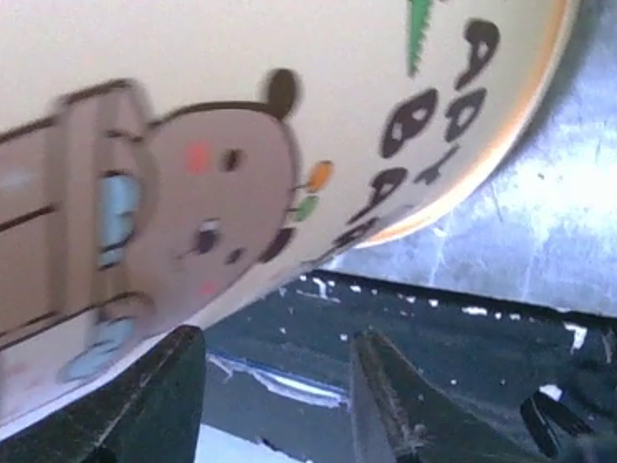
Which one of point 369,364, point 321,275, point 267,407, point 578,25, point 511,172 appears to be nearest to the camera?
point 369,364

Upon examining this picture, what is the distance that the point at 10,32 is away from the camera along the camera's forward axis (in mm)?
92

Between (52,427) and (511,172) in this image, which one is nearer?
(52,427)

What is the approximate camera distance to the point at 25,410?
0.442ft

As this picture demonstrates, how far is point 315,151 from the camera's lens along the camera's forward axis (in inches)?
5.61

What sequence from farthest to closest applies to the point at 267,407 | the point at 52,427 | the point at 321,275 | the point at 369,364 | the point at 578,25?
the point at 267,407 > the point at 321,275 > the point at 578,25 > the point at 369,364 > the point at 52,427

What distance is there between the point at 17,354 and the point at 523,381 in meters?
0.21

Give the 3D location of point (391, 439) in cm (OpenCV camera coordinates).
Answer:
(1.0, 2.5, 8.5)

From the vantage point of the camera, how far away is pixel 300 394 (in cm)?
37.4

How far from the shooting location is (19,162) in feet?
0.33

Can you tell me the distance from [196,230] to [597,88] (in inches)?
5.99

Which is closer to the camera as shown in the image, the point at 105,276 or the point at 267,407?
the point at 105,276

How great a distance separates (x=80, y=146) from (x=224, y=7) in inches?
1.24

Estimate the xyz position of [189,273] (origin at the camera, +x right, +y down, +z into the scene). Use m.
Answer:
(-0.023, 0.008, 0.139)

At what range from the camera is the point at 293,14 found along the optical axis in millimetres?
123

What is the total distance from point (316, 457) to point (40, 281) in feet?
0.98

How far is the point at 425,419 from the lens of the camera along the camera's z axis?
0.09m

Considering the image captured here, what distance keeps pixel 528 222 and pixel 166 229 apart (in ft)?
0.55

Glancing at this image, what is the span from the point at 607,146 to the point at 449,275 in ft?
0.28

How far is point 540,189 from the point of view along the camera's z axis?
250mm

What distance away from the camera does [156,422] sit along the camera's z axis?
4.01 inches

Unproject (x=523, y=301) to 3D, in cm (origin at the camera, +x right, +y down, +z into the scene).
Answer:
(8.1, 2.7, 27.1)
